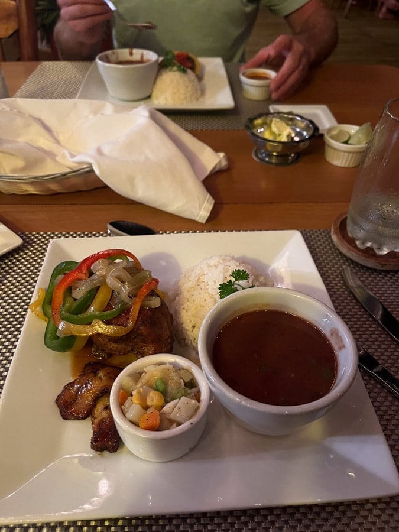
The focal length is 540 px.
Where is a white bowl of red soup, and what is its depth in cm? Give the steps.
Pixel: (276, 357)
Opposite edges: (200, 331), (350, 385)
Apparent size = √((350 − 200)² + (385 − 331)²) = 159 px
Actual size ≈ 12.5 cm
Depth = focal length × actual size ÷ apparent size = 540 × 12.5 ÷ 159 = 42.5 cm
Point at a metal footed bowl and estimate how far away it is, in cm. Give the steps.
Pixel: (280, 146)
Opposite edges: (252, 140), (318, 133)
Apparent size = √((318 − 252)² + (140 − 133)²) = 66 px
Actual size ≈ 8.5 cm
Depth = focal length × actual size ÷ apparent size = 540 × 8.5 ÷ 66 = 69.5 cm
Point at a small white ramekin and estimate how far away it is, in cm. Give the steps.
Pixel: (168, 437)
Opposite edges: (155, 461), (169, 353)
Apparent size = √((169 − 155)² + (461 − 353)²) = 109 px
Actual size ≈ 8.1 cm
Depth = focal length × actual size ÷ apparent size = 540 × 8.1 ÷ 109 = 40.1 cm
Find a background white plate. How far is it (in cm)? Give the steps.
Pixel: (207, 83)
Opposite edges: (78, 91), (230, 88)
Apparent size = √((230 − 78)² + (91 − 88)²) = 152 px
Actual size ≈ 23.1 cm
Depth = focal length × actual size ÷ apparent size = 540 × 23.1 ÷ 152 = 82.1 cm
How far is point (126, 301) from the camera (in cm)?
46.2
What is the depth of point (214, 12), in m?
0.947
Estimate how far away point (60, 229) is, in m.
0.585
